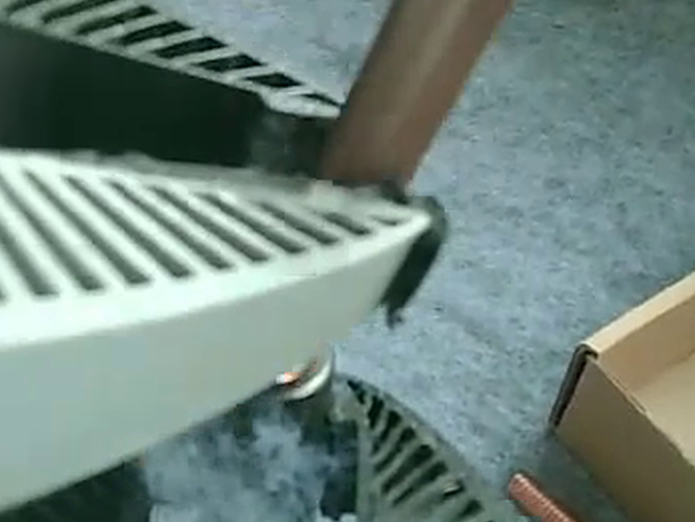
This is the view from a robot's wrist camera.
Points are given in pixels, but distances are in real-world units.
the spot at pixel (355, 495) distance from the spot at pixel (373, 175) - 0.045 m
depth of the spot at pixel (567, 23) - 0.419 m
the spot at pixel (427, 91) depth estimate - 0.083 m
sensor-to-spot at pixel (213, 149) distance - 0.098 m
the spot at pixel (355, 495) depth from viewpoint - 0.114 m
